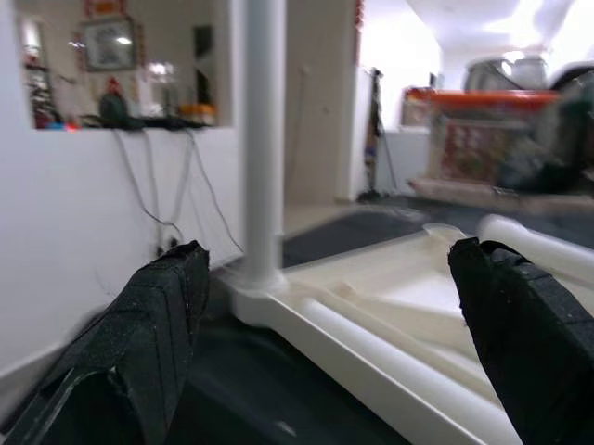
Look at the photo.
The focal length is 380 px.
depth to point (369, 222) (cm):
72.0
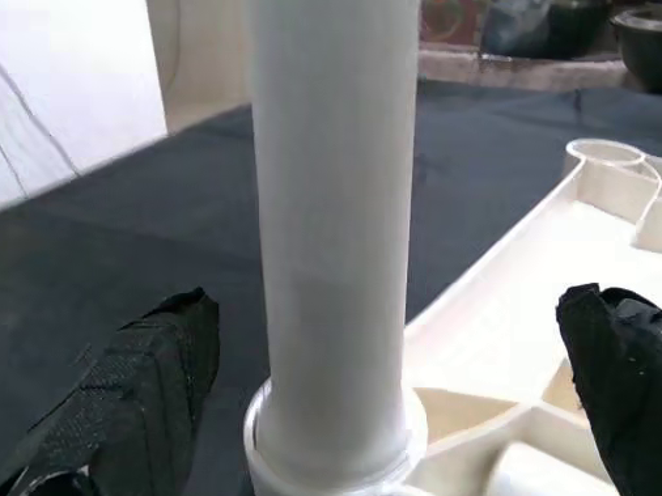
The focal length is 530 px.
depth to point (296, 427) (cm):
13.1
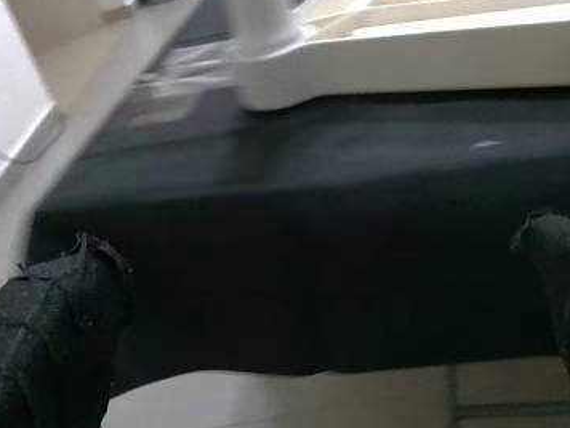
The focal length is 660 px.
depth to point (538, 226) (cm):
10.4
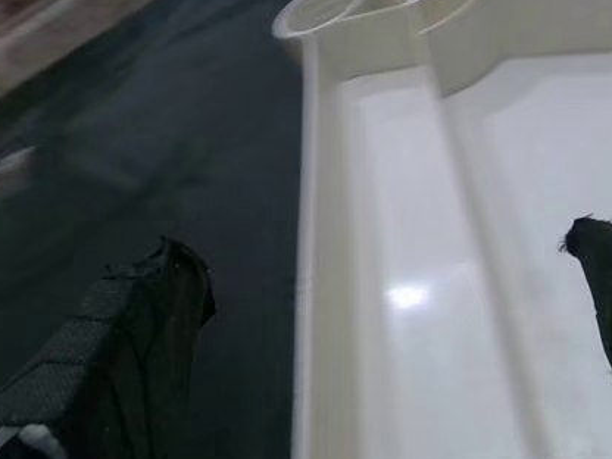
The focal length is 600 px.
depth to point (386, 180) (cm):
22.2
